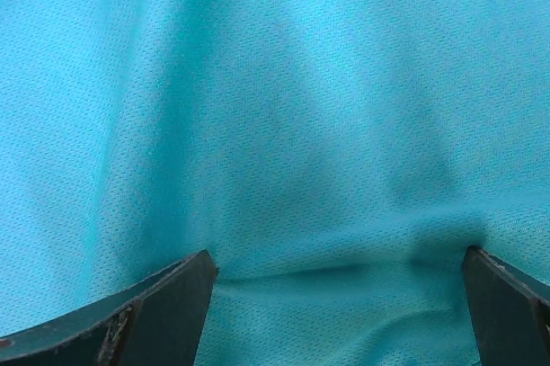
Prompt: Estimate how much forward motion is left before the fingertips come level with the cloth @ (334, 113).
Response: 0.038 m.

Prompt: Is the gripper pointing at the cloth tightly enough, meaning within 0.02 m?
Response: No.

